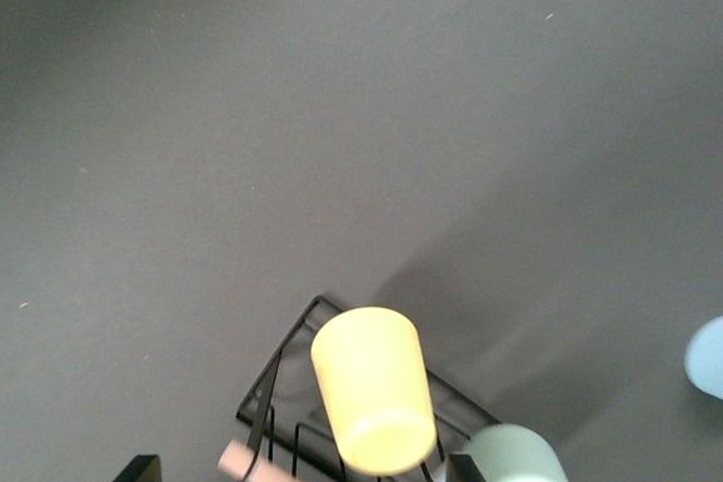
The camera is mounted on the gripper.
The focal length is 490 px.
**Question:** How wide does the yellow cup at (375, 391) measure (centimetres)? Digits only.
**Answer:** 6.5

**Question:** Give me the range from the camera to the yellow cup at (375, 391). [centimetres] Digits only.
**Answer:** 27.5

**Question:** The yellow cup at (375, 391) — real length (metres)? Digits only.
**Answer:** 0.102

